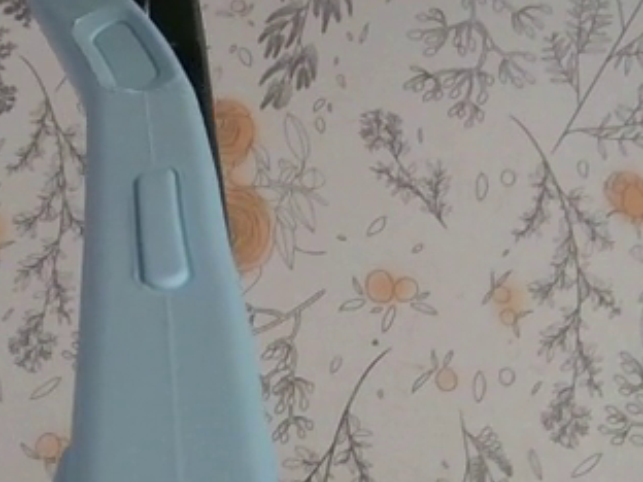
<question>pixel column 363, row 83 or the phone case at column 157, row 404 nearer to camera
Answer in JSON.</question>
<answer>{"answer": "phone case at column 157, row 404"}</answer>
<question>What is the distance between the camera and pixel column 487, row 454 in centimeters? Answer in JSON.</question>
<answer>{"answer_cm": 35.0}</answer>
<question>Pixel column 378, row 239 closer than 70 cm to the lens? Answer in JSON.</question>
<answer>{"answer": true}</answer>
